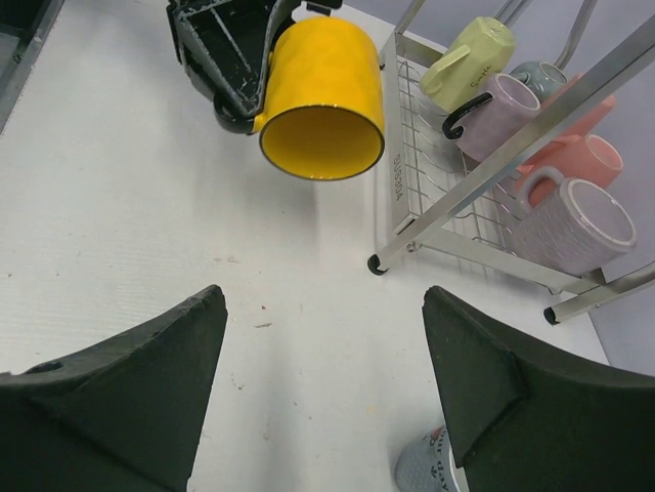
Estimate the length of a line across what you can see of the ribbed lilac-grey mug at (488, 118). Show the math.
Real span ≈ 11.3 cm
Opposite edges: (459, 147), (524, 85)
Span in the image = √((524 - 459)² + (147 - 85)²) = 90 px
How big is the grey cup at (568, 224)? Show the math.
Real span ≈ 12.9 cm
Opposite edges: (521, 206), (632, 249)
Span in the image = √((632 - 521)² + (249 - 206)²) = 119 px
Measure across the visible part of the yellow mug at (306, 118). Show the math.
Real span ≈ 10.9 cm
Opposite edges: (265, 156), (377, 54)
Span in the image = √((377 - 265)² + (156 - 54)²) = 151 px
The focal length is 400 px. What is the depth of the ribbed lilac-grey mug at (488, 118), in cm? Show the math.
Distance = focal length · real span / span in the image = 400 · 11.3 / 90 = 50.2 cm
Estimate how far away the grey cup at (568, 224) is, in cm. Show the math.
Distance = focal length · real span / span in the image = 400 · 12.9 / 119 = 43.4 cm
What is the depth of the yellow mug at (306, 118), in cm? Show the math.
Distance = focal length · real span / span in the image = 400 · 10.9 / 151 = 28.9 cm
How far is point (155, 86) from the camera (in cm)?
43.3
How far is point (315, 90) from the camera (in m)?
0.248
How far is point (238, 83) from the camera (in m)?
0.271
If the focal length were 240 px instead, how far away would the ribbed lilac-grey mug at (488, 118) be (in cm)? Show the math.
Distance = focal length · real span / span in the image = 240 · 11.3 / 90 = 30.1 cm
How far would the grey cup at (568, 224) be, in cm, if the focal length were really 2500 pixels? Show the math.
Distance = focal length · real span / span in the image = 2500 · 12.9 / 119 = 271.0 cm
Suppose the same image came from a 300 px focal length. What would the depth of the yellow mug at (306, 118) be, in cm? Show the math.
Distance = focal length · real span / span in the image = 300 · 10.9 / 151 = 21.7 cm
